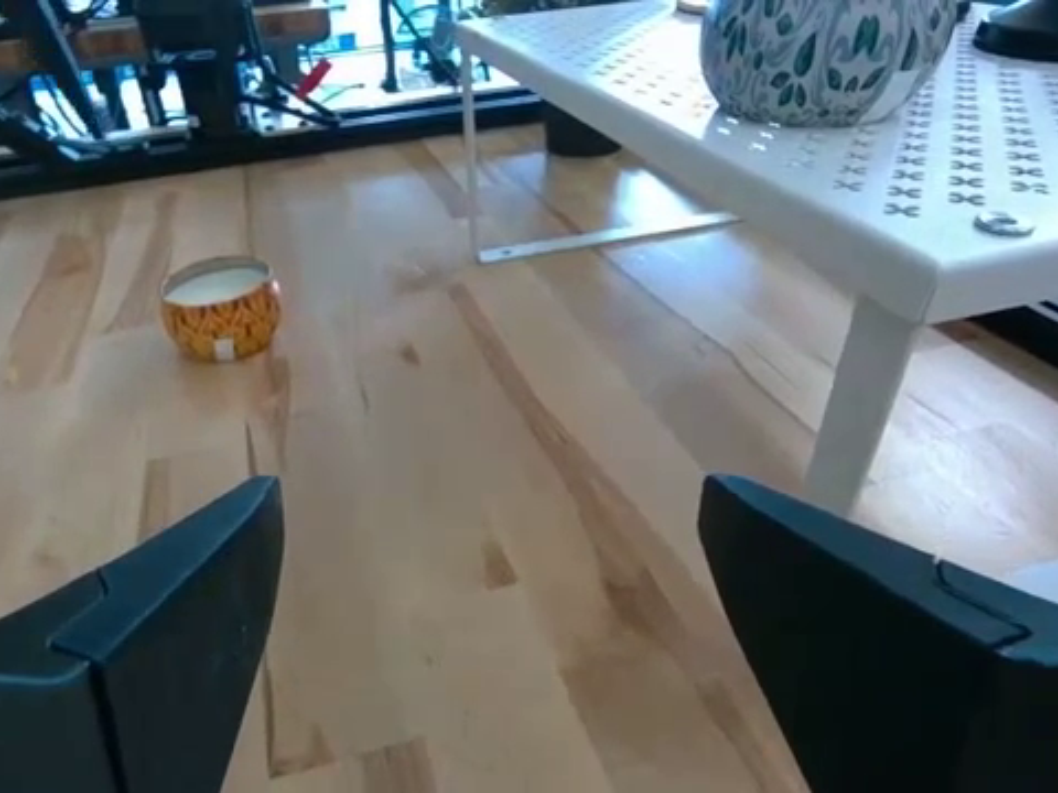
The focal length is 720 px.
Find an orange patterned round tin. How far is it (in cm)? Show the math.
Location: (221, 294)
Opposite edges: (162, 309), (278, 309)
Size in the image = 278 - 162 = 116 px
Real size: about 5.7 cm
Distance = focal length * real size / size in the image = 720 * 5.7 / 116 = 35.4 cm
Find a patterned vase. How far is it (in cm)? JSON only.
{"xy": [810, 62], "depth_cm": 18.1}
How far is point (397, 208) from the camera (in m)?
0.526
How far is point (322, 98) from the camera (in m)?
0.698
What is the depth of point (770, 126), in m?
0.194
